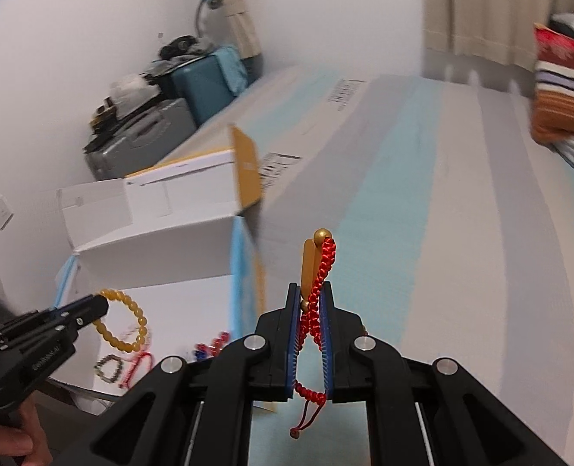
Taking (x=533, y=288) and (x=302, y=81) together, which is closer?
(x=533, y=288)

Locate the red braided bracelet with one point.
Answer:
(316, 312)

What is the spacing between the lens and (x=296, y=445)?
23.7cm

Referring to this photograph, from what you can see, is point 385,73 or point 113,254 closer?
point 113,254

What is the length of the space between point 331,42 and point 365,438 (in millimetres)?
1353

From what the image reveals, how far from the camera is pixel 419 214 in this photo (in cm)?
44.1

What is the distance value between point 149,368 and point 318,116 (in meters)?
0.825

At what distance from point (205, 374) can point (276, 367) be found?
0.022m

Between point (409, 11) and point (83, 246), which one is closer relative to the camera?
point (83, 246)

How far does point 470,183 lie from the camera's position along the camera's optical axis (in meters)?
0.474

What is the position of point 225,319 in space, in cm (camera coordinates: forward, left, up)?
(37.2, 9.2, -12.8)

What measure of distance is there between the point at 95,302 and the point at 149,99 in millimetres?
996

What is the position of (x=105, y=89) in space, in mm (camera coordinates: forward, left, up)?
(814, 798, 595)

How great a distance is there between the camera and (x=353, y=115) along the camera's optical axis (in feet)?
2.575

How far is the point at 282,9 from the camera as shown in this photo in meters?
0.935

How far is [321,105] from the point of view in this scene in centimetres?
87.0

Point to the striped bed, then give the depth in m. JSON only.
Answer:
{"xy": [456, 213], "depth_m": 0.422}

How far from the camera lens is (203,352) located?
0.332 meters

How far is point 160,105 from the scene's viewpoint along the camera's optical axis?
919mm
